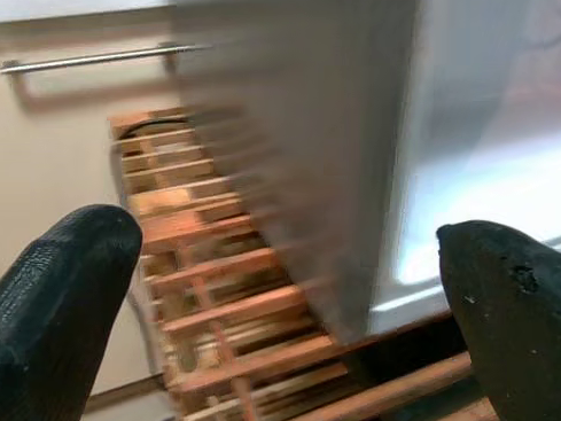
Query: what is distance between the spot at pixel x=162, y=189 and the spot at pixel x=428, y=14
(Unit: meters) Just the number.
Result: 0.324
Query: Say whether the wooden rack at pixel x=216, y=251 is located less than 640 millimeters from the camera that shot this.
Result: Yep.
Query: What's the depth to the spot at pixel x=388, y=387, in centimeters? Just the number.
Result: 27.1
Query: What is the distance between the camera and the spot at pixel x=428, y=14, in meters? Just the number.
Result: 0.167
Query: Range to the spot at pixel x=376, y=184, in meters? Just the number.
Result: 0.219
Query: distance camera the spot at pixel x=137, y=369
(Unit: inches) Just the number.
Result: 33.4
